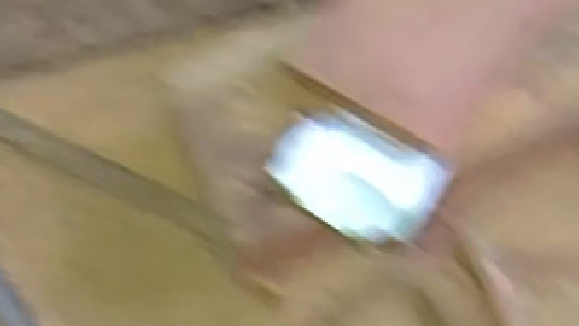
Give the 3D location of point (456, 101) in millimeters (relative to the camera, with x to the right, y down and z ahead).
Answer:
(232, -87, 1381)

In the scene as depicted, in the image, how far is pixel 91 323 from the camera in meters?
1.397

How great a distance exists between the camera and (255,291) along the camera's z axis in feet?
4.667

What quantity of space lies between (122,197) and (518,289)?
58.7cm

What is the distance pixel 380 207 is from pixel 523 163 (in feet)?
0.928

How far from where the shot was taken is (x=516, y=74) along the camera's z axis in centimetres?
137.5

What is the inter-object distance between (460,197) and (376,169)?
0.694 feet

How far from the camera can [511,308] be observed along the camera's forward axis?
1.399m

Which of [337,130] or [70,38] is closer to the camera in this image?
[337,130]

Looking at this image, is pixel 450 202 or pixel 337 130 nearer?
pixel 337 130

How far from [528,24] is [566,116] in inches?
6.21

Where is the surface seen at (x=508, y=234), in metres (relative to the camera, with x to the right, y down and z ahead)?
(0.315, 0.103, 1.455)

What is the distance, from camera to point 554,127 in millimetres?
1457

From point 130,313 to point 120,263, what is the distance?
2.95 inches

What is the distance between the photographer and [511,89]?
137.8 cm

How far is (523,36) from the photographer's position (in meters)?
1.379

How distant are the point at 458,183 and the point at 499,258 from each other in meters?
0.119

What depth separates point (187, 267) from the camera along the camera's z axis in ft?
4.657

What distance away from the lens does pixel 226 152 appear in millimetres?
1366

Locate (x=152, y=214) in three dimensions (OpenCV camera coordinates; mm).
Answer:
(-205, 77, 1437)
